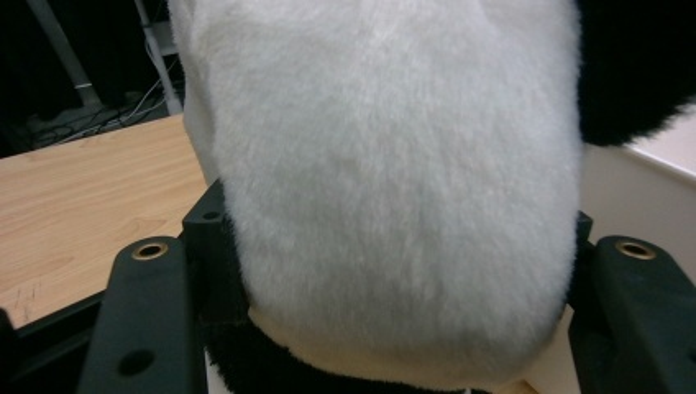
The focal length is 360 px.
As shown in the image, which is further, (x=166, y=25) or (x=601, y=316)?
(x=166, y=25)

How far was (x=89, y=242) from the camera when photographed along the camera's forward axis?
271 mm

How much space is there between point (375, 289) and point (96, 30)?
1.994 metres

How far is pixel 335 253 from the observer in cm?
7.1

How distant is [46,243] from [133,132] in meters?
0.164

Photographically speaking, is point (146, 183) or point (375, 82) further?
point (146, 183)

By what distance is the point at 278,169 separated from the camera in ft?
0.235

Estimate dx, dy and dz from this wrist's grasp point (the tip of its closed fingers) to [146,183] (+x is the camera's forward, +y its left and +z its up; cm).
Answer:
(21.7, 18.9, 0.9)

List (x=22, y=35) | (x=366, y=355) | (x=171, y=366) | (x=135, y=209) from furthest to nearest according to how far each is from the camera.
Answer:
(x=22, y=35)
(x=135, y=209)
(x=366, y=355)
(x=171, y=366)

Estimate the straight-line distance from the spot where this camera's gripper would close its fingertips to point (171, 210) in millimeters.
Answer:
243

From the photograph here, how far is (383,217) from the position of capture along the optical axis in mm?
68

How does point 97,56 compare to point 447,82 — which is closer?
point 447,82

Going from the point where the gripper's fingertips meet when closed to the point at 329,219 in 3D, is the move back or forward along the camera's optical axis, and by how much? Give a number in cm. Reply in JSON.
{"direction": "back", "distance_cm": 3.8}

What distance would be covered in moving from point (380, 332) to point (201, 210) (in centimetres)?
4.8

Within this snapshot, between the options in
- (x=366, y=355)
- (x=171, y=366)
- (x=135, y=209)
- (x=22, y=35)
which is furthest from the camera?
(x=22, y=35)

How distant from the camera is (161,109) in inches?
67.55

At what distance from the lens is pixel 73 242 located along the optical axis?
27.2cm

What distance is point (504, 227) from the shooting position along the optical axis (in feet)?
0.217

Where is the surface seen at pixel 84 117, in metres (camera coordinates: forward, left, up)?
(1.665, 1.243, 0.378)

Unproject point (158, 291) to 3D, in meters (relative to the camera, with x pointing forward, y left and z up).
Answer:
(0.065, 0.035, -0.017)

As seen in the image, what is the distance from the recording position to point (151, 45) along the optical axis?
1.567m

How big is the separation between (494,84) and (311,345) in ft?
0.212

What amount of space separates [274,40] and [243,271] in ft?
0.161

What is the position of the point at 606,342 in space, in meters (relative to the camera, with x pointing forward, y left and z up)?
(0.068, -0.050, -0.028)

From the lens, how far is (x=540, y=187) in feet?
0.219

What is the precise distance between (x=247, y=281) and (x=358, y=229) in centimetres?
2.9

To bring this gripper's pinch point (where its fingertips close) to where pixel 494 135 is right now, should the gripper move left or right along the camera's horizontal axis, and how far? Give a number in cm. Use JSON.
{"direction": "right", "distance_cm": 2.2}
